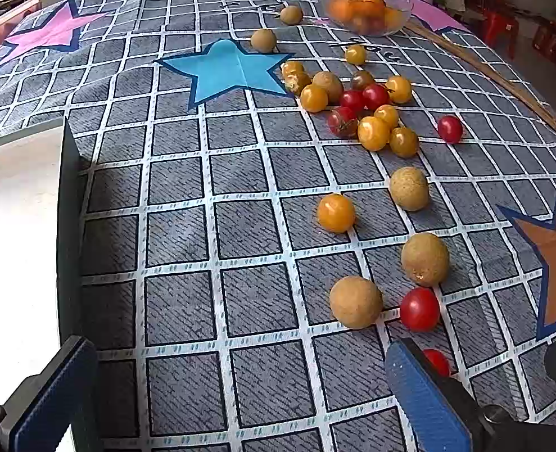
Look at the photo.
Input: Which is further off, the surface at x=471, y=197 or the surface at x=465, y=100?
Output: The surface at x=465, y=100.
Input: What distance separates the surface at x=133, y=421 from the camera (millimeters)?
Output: 125 millimetres.
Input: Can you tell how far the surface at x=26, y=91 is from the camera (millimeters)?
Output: 269 millimetres.
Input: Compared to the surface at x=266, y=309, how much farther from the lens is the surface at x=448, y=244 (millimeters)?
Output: 32 millimetres.
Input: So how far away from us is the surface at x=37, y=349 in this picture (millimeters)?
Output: 133 millimetres.
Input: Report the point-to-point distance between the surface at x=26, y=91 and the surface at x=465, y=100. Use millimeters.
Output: 454 millimetres.
